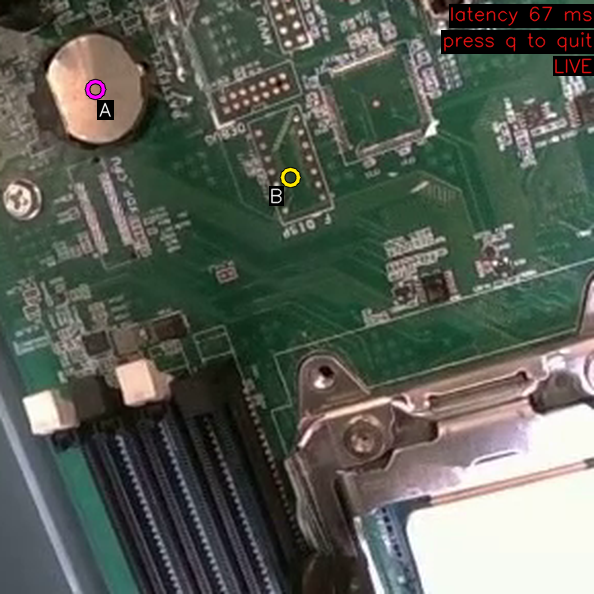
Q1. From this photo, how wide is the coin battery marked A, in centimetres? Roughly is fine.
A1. From the image, the width of the coin battery marked A is estimated at 2cm.

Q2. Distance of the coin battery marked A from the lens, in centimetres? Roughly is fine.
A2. The camera depth at the coin battery marked A is 15cm.

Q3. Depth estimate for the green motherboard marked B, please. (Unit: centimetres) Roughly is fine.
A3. From the viewpoint of this photo, the green motherboard marked B is 15cm away.

